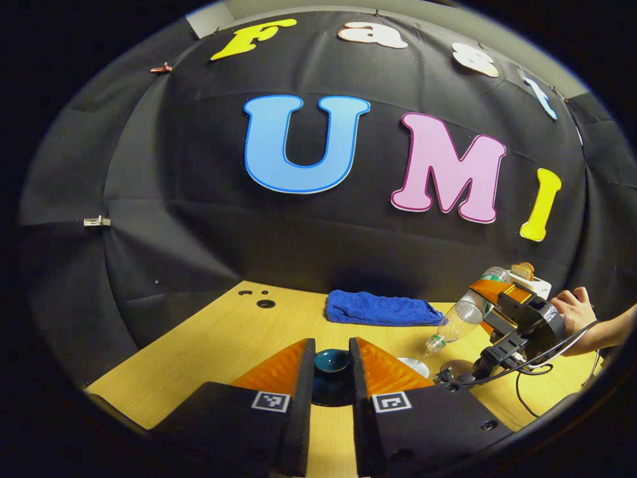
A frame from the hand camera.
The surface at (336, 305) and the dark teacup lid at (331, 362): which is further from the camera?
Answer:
surface at (336, 305)
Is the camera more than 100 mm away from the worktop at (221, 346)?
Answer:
Yes.
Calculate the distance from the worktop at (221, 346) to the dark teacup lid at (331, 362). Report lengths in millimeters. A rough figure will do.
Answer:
331
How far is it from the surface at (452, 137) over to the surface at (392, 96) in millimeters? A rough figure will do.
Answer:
212
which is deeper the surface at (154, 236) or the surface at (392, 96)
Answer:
surface at (154, 236)
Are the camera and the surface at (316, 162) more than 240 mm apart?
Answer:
Yes.
